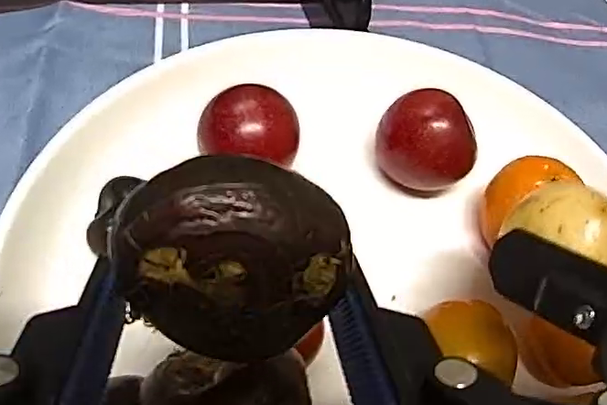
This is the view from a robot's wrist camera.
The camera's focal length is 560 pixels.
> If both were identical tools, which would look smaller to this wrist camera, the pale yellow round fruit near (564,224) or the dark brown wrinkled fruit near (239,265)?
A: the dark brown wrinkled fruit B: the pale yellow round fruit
B
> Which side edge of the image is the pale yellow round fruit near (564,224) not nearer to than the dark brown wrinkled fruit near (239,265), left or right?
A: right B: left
B
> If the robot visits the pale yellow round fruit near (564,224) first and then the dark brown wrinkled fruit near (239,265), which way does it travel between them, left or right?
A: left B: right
A
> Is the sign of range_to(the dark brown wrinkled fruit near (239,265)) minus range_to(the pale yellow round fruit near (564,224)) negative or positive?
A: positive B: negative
B
